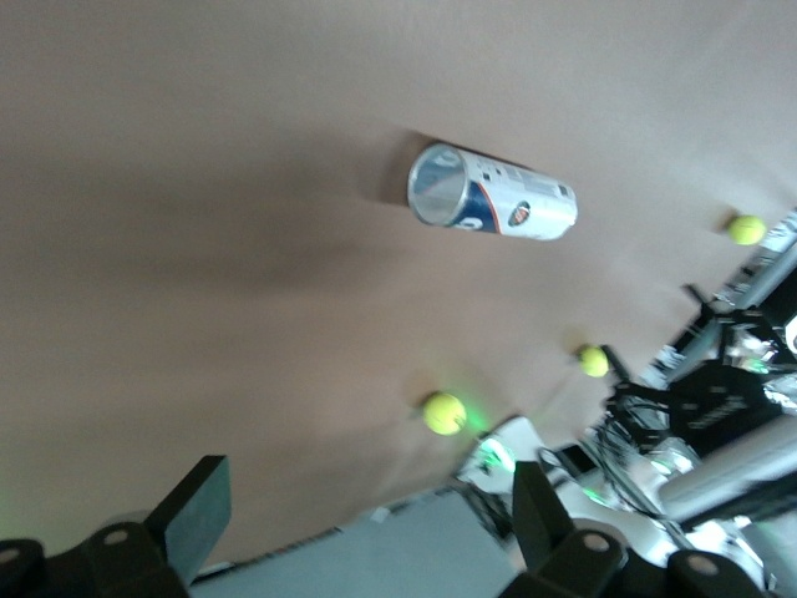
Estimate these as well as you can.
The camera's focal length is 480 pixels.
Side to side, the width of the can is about 71 mm.
